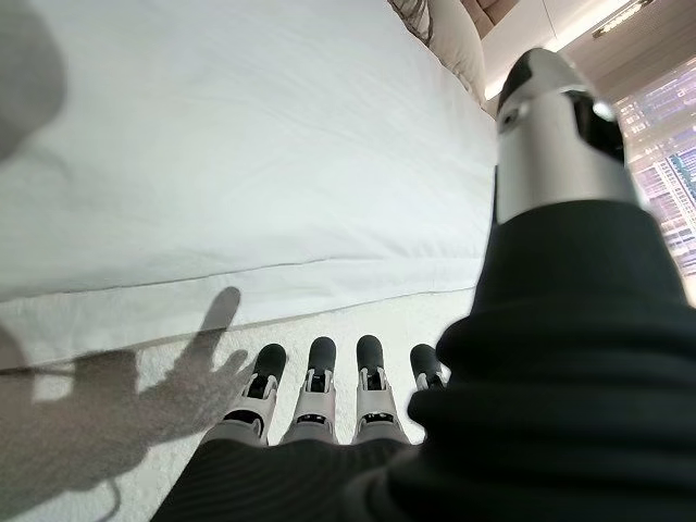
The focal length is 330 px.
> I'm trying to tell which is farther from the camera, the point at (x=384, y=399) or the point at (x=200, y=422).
point at (x=200, y=422)
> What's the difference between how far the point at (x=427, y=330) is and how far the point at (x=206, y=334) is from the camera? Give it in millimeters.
73
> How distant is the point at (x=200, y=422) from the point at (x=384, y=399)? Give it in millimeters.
213
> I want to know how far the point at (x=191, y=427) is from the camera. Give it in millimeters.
265
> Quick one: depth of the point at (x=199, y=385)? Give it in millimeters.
272
